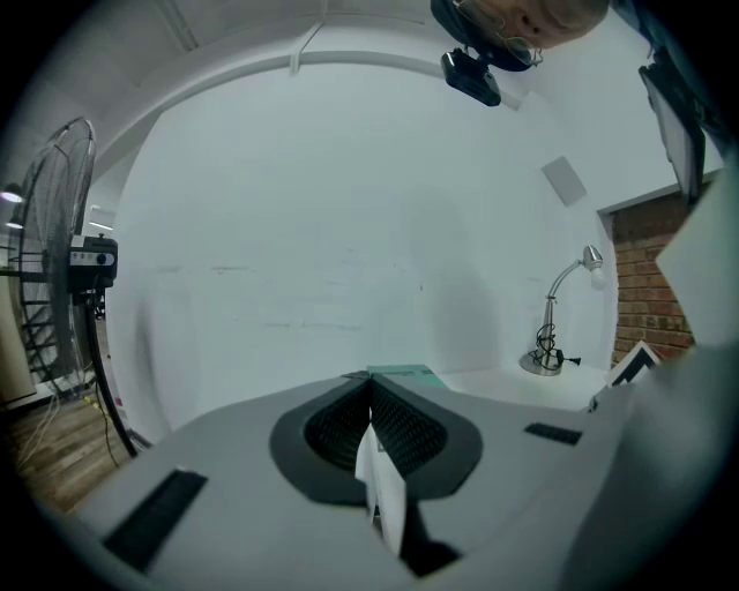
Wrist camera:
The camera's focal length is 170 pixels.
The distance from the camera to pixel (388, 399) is 81mm.
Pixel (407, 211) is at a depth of 460mm.
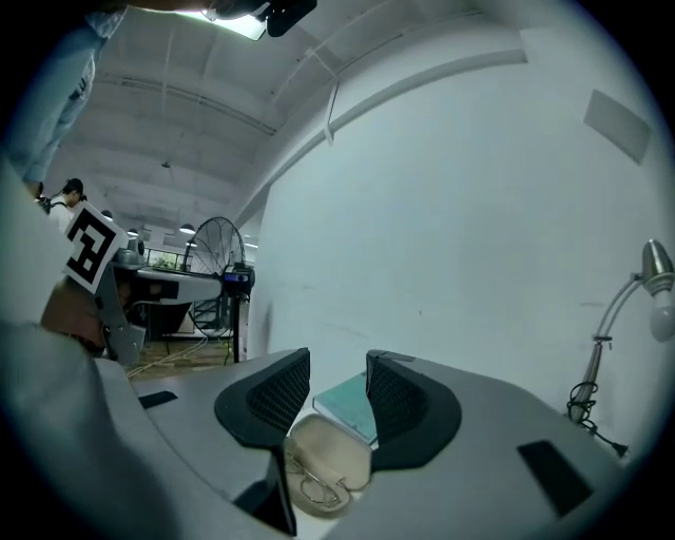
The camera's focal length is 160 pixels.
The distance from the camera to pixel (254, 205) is 2061mm.
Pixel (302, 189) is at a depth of 1025mm.
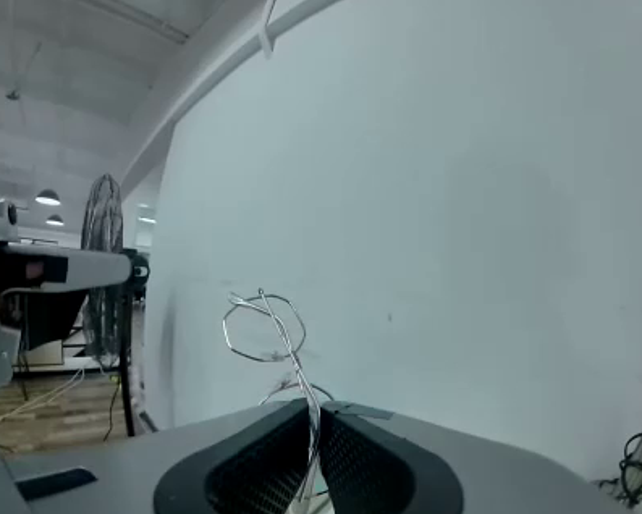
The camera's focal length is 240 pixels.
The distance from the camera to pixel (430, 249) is 417mm.
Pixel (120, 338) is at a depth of 793mm.
